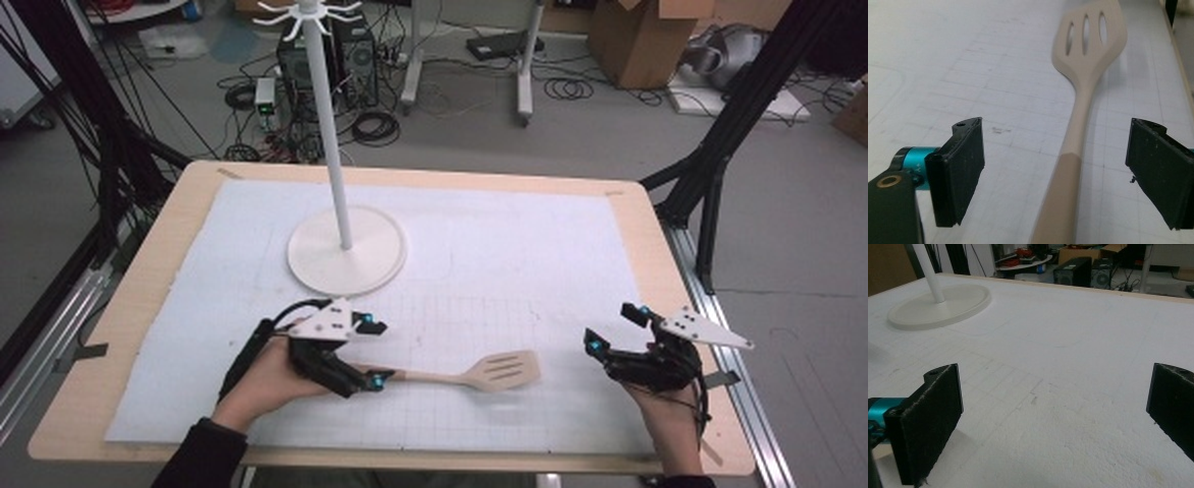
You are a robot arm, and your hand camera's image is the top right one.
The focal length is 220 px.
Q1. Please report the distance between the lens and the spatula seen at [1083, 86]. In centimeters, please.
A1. Roughly 20.9 centimeters from the viewpoint.

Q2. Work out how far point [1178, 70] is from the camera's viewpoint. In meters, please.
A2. 0.234 meters from the camera.

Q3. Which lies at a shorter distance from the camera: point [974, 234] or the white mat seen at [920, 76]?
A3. Point [974, 234] is nearer.

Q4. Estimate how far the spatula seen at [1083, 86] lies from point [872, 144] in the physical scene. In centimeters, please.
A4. About 18.7 centimeters.

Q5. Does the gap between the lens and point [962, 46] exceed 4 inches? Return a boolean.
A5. true

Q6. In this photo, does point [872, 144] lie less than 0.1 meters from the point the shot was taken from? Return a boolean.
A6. false

